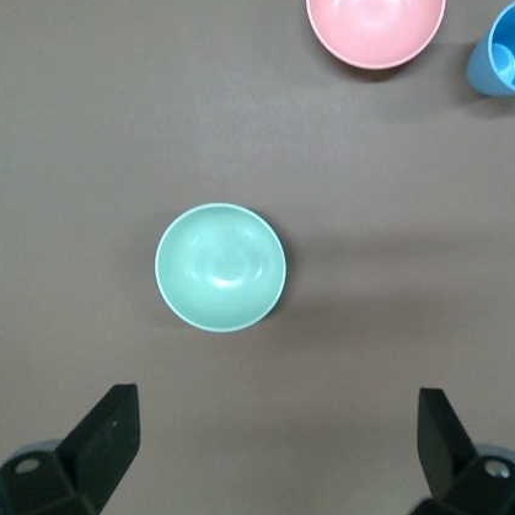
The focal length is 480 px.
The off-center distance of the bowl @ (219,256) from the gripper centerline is 9 cm to the left.
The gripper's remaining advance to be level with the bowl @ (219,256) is 37 cm.
